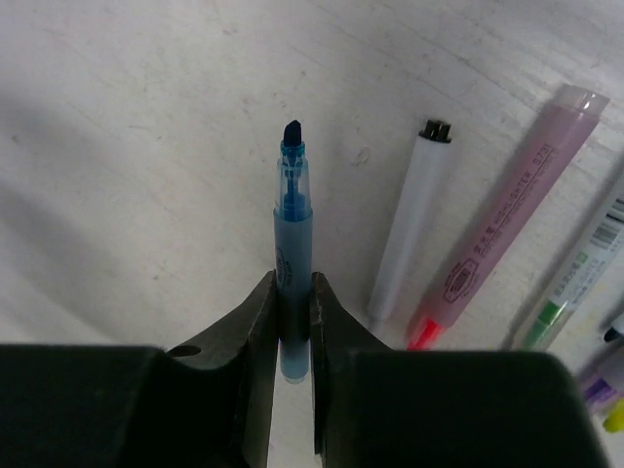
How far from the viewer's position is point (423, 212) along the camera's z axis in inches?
4.92

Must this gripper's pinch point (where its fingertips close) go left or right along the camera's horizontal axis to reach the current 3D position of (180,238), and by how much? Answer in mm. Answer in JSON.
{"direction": "left", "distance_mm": 53}

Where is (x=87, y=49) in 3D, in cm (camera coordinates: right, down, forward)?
(-8.9, -7.5, 14.9)

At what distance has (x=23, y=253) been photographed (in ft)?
0.712

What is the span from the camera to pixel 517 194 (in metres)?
0.109

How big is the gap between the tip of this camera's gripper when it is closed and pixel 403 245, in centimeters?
4.4

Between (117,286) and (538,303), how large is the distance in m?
0.192

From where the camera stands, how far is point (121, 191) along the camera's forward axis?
17.3cm

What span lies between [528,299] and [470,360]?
112 millimetres

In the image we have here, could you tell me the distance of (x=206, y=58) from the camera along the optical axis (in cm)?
13.4

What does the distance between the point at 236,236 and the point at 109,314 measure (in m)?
0.106

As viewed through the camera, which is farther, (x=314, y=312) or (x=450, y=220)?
(x=450, y=220)

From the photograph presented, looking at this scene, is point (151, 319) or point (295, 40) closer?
point (295, 40)

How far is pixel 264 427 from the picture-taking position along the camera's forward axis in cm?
9.7

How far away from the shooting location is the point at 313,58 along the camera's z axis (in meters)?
0.121

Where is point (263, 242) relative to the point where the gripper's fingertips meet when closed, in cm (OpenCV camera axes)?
(-1.3, -1.6, 0.7)

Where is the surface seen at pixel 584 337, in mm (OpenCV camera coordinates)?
(90, 33, 125)

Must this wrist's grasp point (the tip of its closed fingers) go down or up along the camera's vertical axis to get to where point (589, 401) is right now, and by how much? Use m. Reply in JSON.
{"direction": "down", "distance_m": 0.039}

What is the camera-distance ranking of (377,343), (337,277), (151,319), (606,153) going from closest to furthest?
(377,343) < (606,153) < (337,277) < (151,319)

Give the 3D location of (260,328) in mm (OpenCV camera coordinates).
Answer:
(-12, 21, 93)

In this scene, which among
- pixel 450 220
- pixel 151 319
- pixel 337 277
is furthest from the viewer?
pixel 151 319

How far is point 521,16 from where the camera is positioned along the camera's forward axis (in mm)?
99

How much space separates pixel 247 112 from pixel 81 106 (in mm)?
80

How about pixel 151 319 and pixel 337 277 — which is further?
pixel 151 319

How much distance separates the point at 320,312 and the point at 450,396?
0.071 m

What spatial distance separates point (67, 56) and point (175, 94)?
0.053m

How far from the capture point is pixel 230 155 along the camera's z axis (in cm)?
14.6
